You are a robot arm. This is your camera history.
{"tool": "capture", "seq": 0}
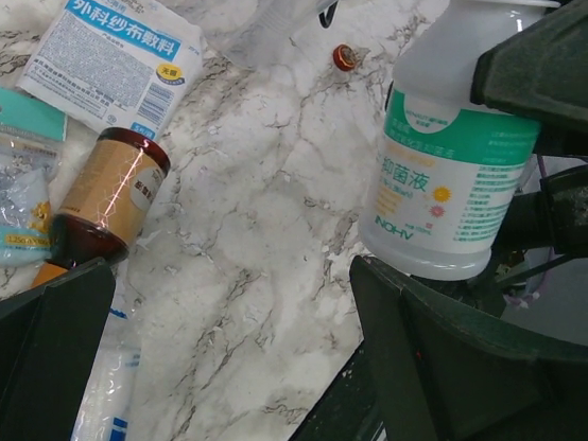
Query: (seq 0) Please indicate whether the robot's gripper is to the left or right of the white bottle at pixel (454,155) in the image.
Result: left
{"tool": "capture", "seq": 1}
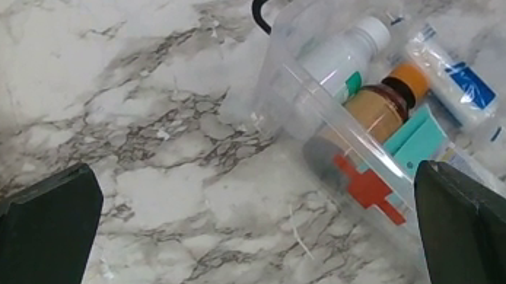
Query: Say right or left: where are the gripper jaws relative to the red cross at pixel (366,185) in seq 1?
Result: left
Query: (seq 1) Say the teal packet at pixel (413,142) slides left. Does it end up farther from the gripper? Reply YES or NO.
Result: NO
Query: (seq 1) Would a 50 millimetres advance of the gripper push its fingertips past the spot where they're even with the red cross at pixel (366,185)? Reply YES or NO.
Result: NO
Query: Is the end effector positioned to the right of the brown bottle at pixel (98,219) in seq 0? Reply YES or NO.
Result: YES
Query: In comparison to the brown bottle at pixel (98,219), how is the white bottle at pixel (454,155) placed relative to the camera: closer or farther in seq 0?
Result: closer
